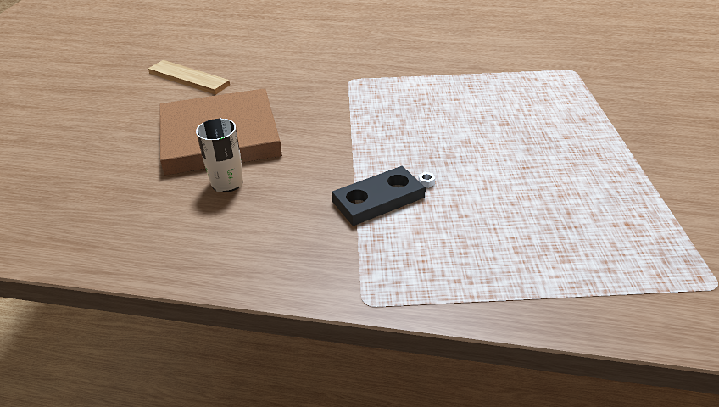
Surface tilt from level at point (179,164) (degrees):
90°
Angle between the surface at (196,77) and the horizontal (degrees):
0°
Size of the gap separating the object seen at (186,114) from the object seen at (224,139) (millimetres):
13 mm
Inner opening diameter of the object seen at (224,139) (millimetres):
38 mm
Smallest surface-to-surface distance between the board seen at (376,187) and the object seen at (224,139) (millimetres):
103 mm
